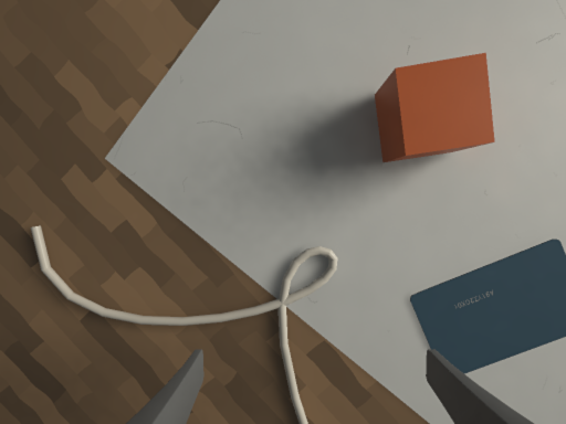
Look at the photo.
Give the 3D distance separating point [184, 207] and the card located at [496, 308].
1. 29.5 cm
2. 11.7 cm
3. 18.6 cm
3.
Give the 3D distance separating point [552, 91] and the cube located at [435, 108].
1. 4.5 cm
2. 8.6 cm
2.
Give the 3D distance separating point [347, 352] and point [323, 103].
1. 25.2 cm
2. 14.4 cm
2.
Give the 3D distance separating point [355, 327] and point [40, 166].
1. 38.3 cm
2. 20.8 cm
2.
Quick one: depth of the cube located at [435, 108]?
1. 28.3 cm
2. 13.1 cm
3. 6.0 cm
2.
